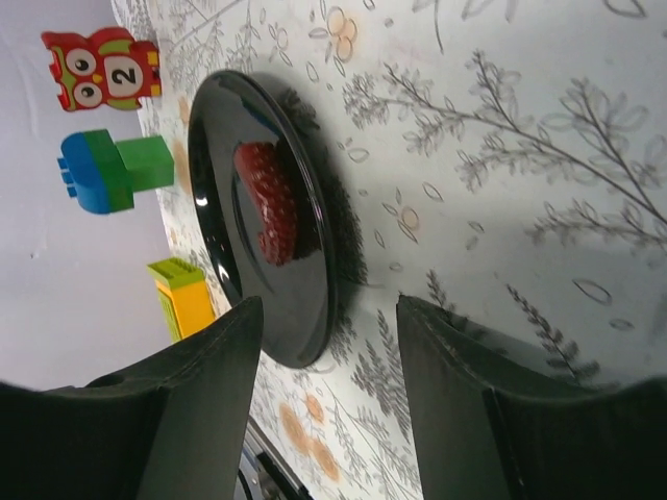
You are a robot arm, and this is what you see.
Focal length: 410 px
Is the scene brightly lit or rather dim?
The scene is rather dim, with soft shadows on the tablecloth.
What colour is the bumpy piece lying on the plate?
The bumpy piece is a dark red.
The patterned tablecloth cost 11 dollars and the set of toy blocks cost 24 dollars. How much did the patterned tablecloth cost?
The patterned tablecloth cost 11 dollars.
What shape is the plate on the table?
Round, with a raised rim
How far from the camera would you say the knobbly red morsel at (x=273, y=203) is in m? Just the number.
0.176
